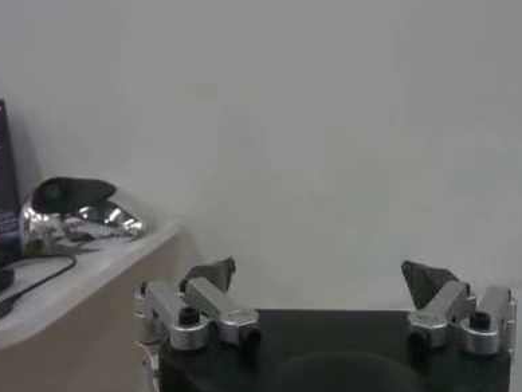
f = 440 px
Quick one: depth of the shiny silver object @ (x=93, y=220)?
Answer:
66.0 centimetres
